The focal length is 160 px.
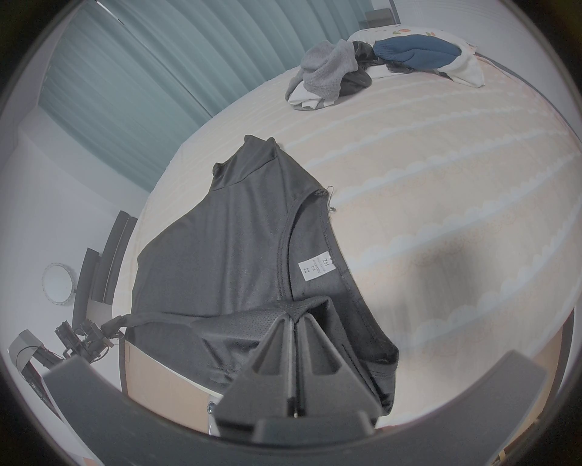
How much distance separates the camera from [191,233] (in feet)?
0.912

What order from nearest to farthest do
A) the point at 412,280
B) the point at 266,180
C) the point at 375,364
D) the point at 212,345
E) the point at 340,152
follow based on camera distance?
the point at 375,364
the point at 412,280
the point at 212,345
the point at 340,152
the point at 266,180

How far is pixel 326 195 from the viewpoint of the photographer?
17.9 cm

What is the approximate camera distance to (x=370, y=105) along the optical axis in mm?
222

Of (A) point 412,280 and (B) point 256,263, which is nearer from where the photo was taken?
(A) point 412,280

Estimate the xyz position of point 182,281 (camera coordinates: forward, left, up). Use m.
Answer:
(0.224, 0.181, -0.081)

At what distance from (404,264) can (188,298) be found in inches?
10.80

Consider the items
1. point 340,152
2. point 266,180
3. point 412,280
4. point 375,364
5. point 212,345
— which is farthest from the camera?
point 266,180

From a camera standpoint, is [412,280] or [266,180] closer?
[412,280]

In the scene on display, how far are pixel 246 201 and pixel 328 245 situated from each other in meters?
0.148

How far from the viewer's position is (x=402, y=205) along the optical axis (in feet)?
0.446

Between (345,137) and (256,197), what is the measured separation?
0.544 ft

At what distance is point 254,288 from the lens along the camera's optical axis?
0.548 ft

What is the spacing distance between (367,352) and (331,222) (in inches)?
4.91

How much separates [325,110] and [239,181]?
0.761 feet

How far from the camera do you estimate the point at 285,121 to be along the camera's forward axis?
321 mm

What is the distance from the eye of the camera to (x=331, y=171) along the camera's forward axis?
19.6 centimetres

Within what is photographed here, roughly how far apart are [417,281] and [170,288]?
0.353 metres

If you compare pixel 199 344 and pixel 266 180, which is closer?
pixel 199 344

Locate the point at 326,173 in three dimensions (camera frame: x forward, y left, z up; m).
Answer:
(0.198, -0.048, 0.079)

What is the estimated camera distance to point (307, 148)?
238 mm

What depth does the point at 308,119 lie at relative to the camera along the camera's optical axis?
281 mm

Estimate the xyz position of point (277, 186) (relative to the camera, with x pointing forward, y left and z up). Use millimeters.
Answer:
(217, 19, 66)
